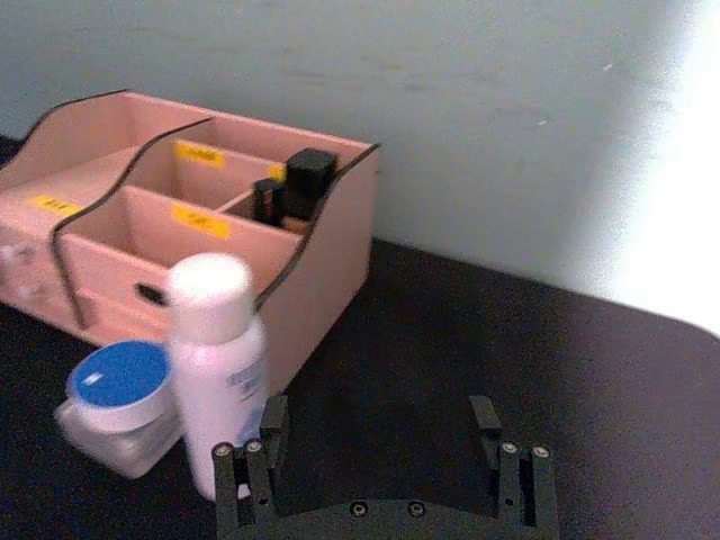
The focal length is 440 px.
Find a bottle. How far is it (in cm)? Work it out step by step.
Location: (216, 345)
Endpoints: (171, 378), (264, 374)
Apparent span = √((264 - 171)² + (378 - 374)²) = 93 px
Physical span ≈ 4.2 cm
Depth = focal length × physical span / apparent span = 440 × 4.2 / 93 = 19.9 cm
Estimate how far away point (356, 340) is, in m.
0.369
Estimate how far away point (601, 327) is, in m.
0.405
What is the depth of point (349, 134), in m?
0.473
